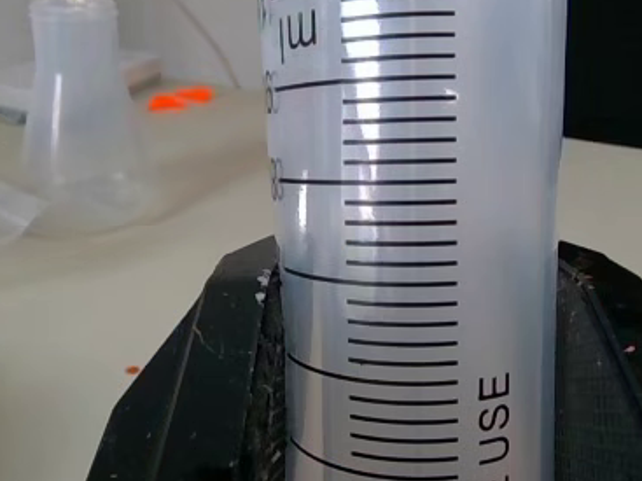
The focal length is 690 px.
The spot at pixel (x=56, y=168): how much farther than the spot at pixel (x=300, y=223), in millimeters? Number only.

325

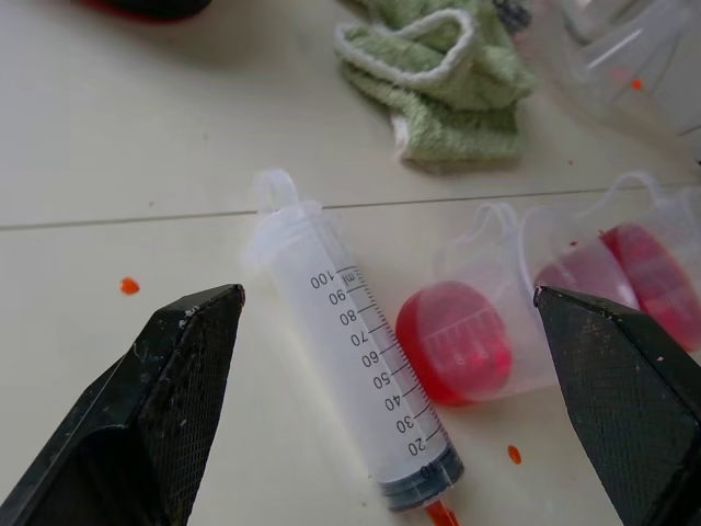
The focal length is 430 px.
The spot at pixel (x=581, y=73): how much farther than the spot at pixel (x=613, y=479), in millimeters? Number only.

446

